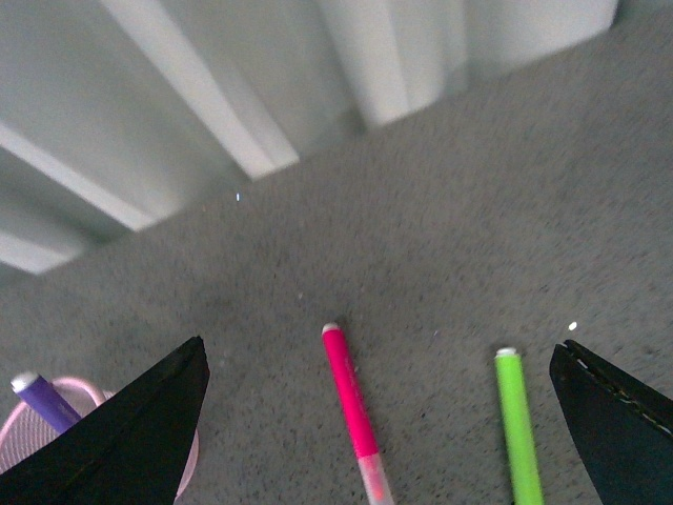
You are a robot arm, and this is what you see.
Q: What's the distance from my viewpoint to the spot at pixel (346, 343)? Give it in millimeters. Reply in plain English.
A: Somewhere near 318 millimetres.
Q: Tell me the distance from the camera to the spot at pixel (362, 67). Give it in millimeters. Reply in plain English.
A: About 359 millimetres.
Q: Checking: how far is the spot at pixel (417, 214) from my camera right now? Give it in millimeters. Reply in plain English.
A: Around 350 millimetres.
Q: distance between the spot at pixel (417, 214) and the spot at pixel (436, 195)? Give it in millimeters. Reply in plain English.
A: ~23 millimetres
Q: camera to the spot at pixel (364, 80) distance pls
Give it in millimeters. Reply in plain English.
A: 372 millimetres, roughly.
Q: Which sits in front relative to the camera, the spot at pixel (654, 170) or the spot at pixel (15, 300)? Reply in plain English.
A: Going with the spot at pixel (654, 170).
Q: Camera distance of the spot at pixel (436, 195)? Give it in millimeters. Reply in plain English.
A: 350 millimetres, roughly.
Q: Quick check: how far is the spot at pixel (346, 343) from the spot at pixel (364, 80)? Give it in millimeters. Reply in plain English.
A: Approximately 230 millimetres.
